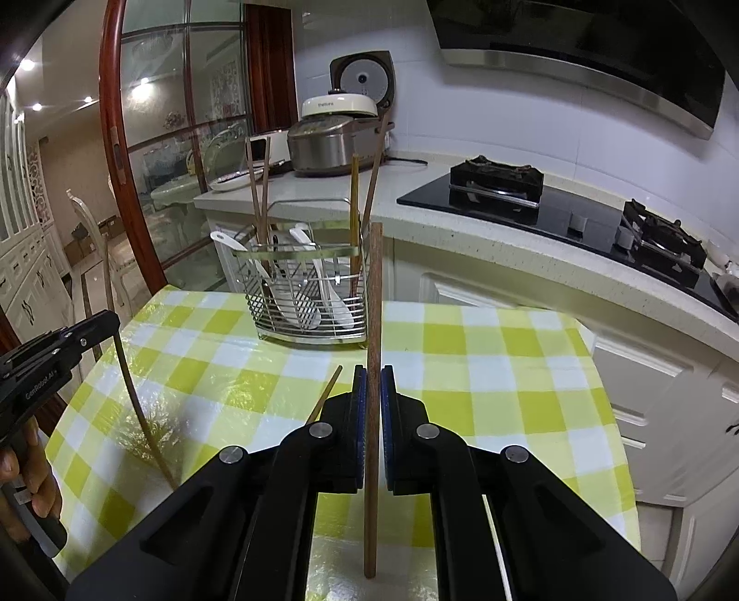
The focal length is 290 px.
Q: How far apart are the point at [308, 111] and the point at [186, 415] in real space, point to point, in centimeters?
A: 80.8
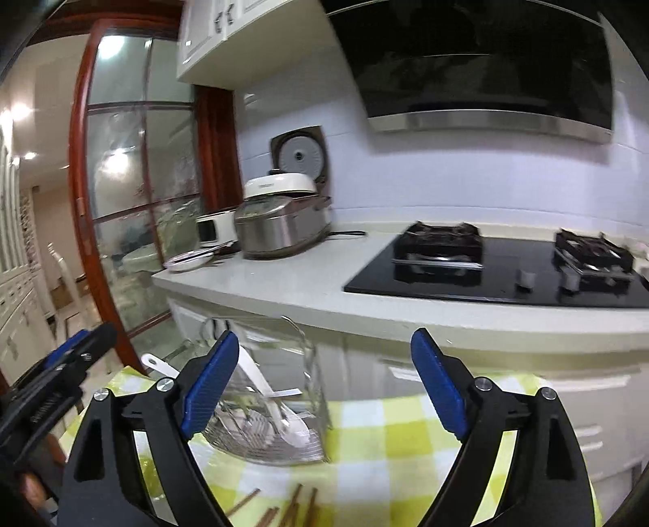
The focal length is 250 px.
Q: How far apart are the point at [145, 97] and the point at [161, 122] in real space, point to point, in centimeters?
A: 17.0
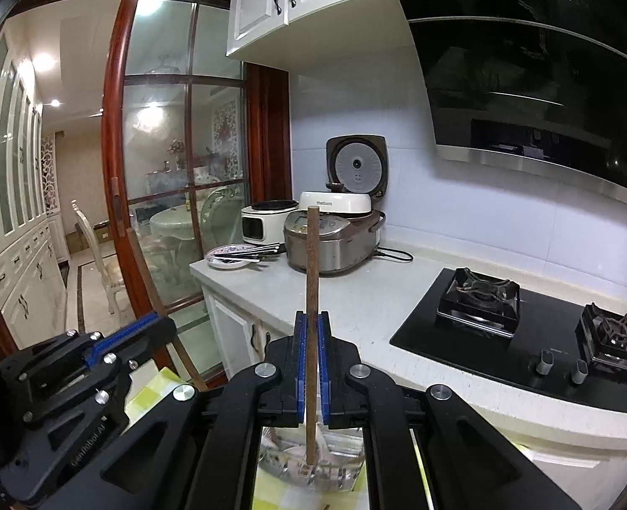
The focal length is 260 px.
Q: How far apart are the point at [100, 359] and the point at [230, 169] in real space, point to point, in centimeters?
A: 118.3
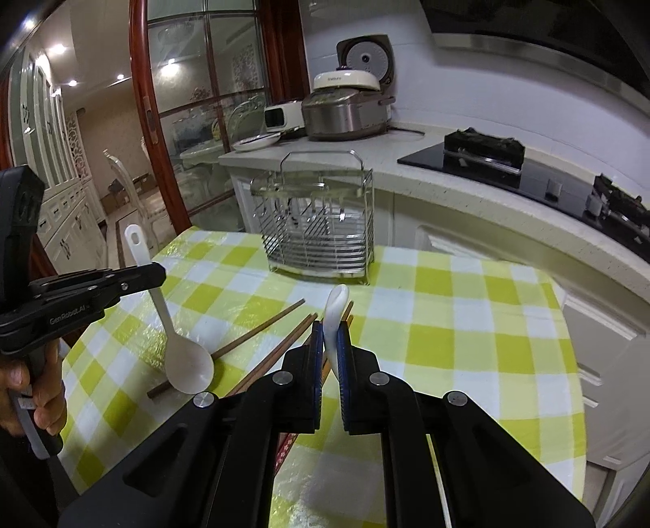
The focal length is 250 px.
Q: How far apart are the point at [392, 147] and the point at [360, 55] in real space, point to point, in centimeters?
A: 55.3
